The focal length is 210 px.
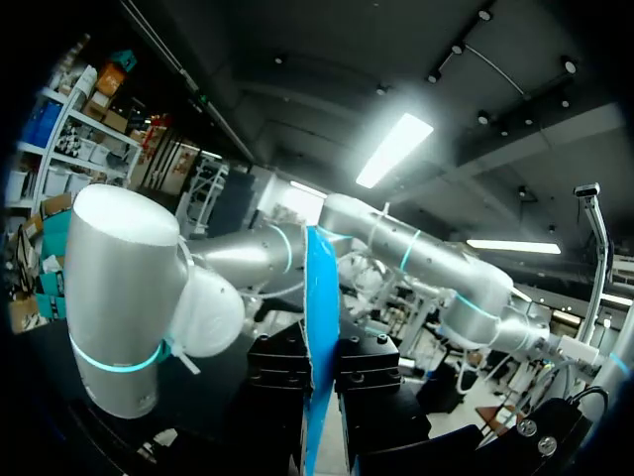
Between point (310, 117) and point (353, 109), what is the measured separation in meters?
0.93

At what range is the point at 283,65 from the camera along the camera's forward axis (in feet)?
6.83

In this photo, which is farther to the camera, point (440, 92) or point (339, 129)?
point (339, 129)

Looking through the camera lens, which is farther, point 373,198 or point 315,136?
point 373,198

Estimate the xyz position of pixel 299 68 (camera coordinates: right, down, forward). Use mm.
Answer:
(-311, -2343, 2068)

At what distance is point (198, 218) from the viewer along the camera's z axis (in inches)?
150.02

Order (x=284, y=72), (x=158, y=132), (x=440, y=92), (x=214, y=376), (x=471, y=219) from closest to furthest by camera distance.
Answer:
(x=214, y=376), (x=440, y=92), (x=284, y=72), (x=158, y=132), (x=471, y=219)

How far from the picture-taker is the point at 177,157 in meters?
3.40

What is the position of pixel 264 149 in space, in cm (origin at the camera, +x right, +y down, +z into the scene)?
(-139.0, -227.3, 454.2)

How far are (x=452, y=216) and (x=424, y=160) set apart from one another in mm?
1863

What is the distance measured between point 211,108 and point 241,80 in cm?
75.4

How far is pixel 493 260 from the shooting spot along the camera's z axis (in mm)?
4161

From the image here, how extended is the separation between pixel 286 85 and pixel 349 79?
3.488 ft

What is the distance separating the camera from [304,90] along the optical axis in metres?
2.48

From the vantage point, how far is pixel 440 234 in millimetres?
4767

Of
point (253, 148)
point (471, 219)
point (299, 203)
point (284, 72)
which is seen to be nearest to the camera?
point (284, 72)

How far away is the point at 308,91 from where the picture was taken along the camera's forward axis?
97.35 inches

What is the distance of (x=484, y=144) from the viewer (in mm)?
1619

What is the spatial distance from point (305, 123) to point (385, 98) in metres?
1.75

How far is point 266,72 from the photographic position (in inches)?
89.68

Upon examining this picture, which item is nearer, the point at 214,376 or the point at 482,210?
the point at 214,376

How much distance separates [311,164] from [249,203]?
11.288 feet

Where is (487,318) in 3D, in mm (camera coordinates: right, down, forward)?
(339, 154, 311)
